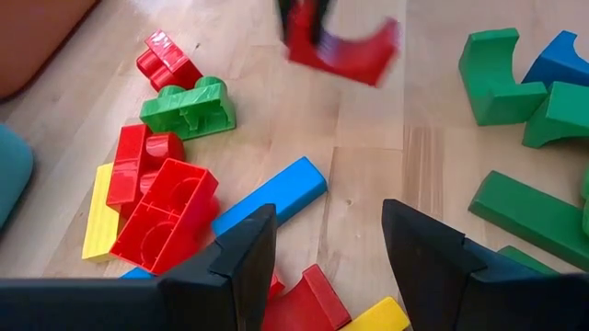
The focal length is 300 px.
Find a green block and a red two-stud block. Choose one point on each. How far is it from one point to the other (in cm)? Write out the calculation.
Green block: at (506, 101), depth ≈ 17.8 cm
Red two-stud block: at (162, 235), depth ≈ 17.1 cm
Offset in the image plane ≈ 21.9 cm
Depth offset = 17.8 - 17.1 = 0.7 cm
Total distance = sqrt(offset in the image plane^2 + depth offset^2) = sqrt(21.9^2 + 0.7^2) = 21.9 cm
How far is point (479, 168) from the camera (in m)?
0.19
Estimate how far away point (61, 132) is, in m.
0.27
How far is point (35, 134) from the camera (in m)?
0.28
